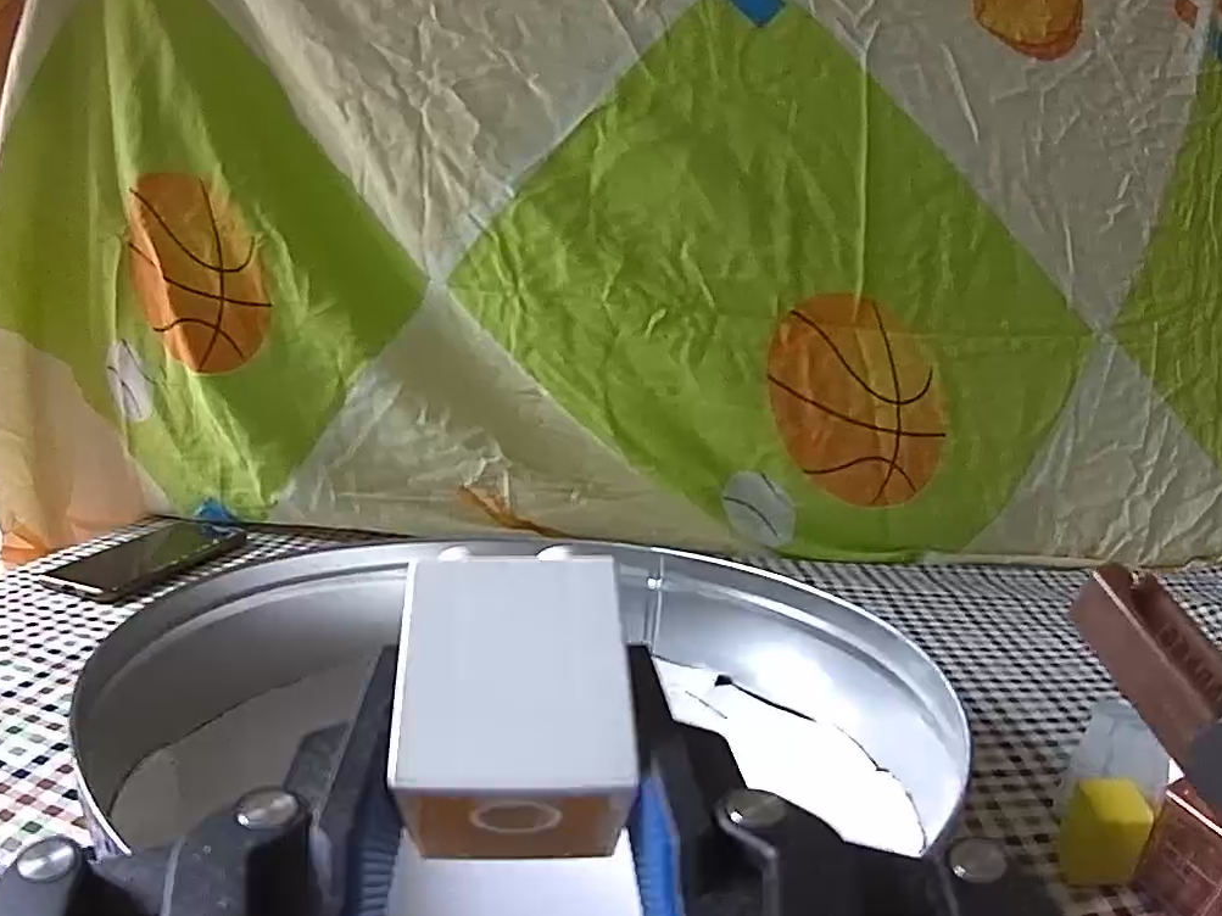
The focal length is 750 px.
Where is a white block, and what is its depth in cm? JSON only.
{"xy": [509, 715], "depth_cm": 9.2}
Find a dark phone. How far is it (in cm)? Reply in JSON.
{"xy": [165, 551], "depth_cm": 49.1}
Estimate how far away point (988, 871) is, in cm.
6.1
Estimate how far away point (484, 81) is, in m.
0.49
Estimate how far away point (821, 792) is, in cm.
23.3
